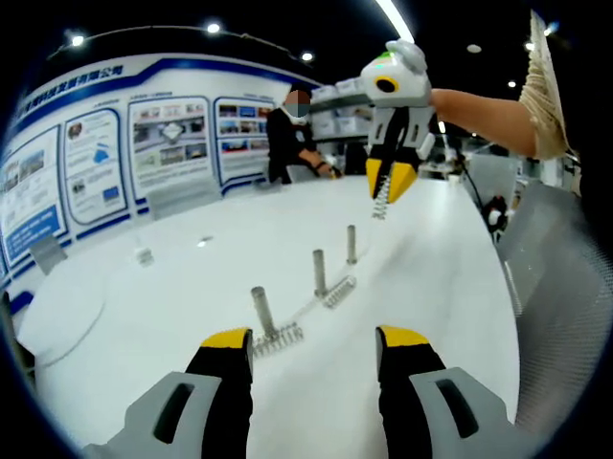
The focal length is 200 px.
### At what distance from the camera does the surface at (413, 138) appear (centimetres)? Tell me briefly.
It's about 19.0 centimeters away.

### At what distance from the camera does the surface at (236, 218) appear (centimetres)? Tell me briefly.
It's about 62.9 centimeters away.

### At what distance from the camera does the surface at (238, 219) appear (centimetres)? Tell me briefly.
It's about 61.7 centimeters away.

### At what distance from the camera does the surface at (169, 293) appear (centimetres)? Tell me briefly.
It's about 24.6 centimeters away.

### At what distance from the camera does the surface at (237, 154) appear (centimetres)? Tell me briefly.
It's about 222.1 centimeters away.

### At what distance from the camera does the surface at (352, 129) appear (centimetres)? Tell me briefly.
It's about 237.8 centimeters away.

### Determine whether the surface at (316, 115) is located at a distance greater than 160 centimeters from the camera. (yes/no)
yes

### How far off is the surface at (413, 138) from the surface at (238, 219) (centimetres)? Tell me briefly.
roughly 55.3 centimeters

